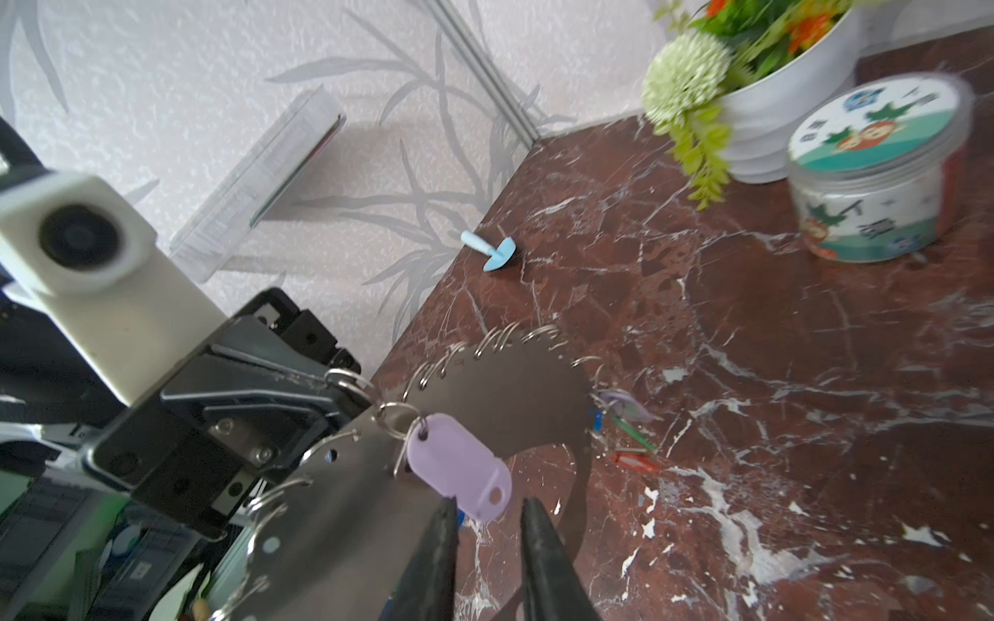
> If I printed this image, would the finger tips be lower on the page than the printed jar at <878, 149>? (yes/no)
yes
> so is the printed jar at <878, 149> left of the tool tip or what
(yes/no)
no
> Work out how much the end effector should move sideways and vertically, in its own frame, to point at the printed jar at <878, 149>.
right 9.7 inches; up 2.9 inches
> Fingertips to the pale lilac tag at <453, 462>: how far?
roughly 1.1 inches
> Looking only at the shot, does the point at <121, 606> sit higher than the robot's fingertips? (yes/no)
no
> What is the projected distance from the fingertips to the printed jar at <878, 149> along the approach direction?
roughly 6.8 inches
